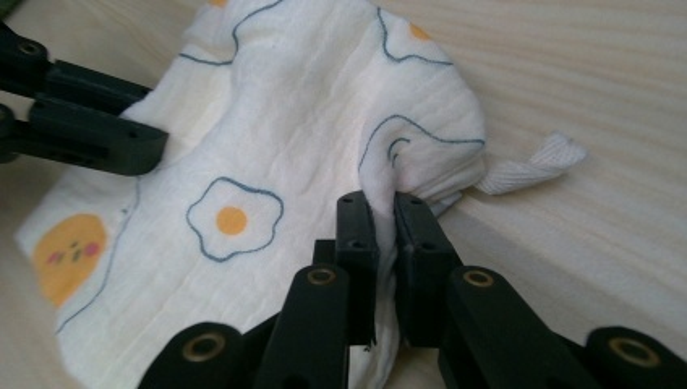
Prompt: For this photo, is pixel 209,318 or pixel 20,33 closer to the camera?
Options: pixel 209,318 | pixel 20,33
Response: pixel 209,318

Prompt: Along the viewing direction, how far away is pixel 39,94?
Options: 12 centimeters | 8 centimeters
Response: 12 centimeters

Prompt: Give me the direct distance from pixel 209,318 to pixel 20,33.
Options: 36 centimeters | 74 centimeters | 52 centimeters | 25 centimeters
Response: 25 centimeters

Prompt: Tell me the distance between pixel 200,151 and pixel 326,148.
Options: 21 centimeters | 5 centimeters | 10 centimeters
Response: 5 centimeters

